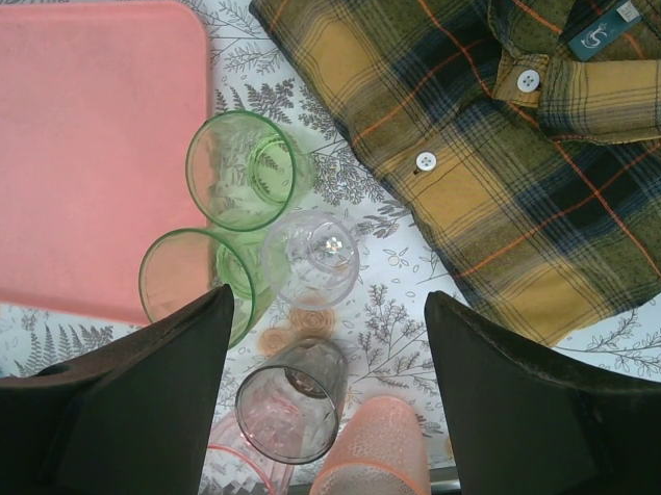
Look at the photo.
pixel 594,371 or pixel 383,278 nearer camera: pixel 594,371
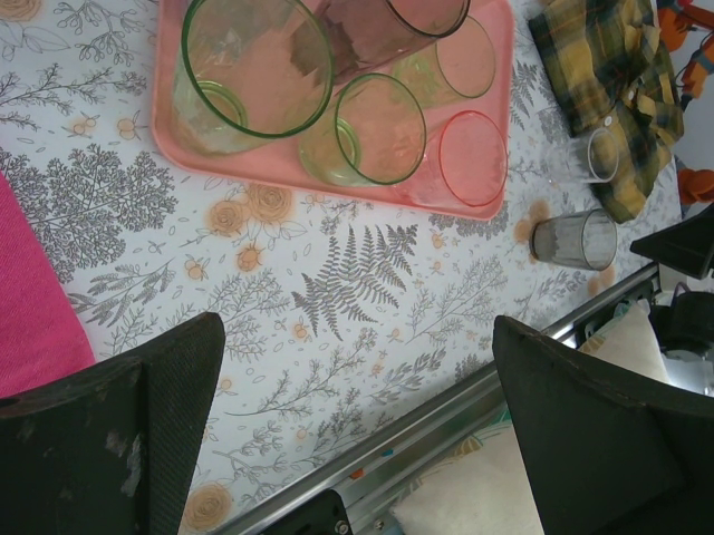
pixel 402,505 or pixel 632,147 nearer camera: pixel 402,505
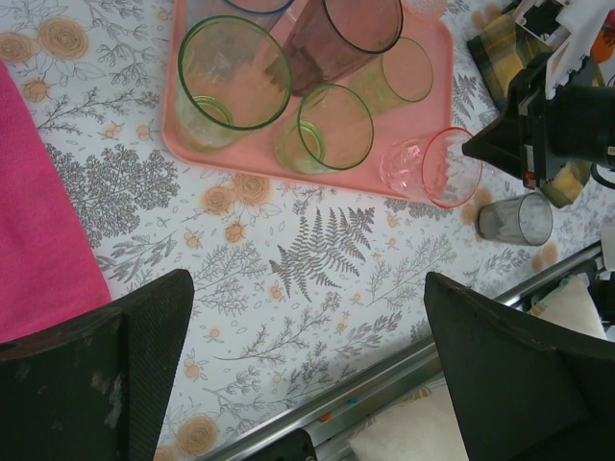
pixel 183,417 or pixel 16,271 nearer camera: pixel 16,271
